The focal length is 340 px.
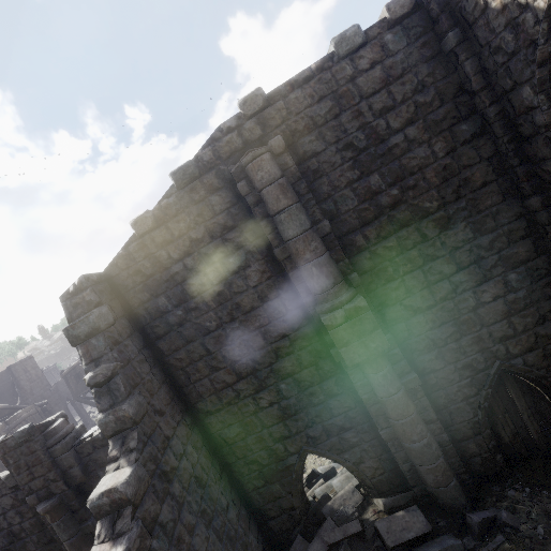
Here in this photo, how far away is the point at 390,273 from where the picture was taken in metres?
8.05

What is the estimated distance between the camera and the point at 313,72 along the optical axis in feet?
24.6

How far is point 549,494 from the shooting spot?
25.4 ft

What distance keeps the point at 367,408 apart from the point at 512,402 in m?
3.51

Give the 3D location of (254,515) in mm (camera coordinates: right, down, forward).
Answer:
(-592, 6418, 9049)

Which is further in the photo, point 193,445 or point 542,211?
point 193,445

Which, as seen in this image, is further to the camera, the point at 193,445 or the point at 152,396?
the point at 193,445

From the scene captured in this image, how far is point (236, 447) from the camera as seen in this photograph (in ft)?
28.8

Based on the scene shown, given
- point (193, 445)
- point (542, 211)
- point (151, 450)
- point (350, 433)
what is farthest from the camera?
point (350, 433)

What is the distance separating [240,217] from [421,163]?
410 cm

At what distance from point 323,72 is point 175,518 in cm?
943

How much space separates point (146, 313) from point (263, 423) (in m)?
4.08

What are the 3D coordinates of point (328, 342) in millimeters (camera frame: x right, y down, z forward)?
(1193, 1554, 8033)

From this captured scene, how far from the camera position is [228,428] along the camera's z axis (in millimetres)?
8716

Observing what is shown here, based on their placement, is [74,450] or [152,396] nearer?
[152,396]

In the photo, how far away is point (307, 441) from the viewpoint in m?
8.70

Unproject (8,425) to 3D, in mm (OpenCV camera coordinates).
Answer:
(-20199, 11263, 24131)

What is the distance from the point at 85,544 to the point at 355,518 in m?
7.25

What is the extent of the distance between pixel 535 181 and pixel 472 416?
5.35 m

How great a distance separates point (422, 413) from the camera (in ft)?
26.7

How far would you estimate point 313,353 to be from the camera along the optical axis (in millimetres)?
8374

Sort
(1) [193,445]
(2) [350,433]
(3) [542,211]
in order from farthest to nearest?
(2) [350,433] > (1) [193,445] > (3) [542,211]

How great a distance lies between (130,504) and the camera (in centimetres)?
543
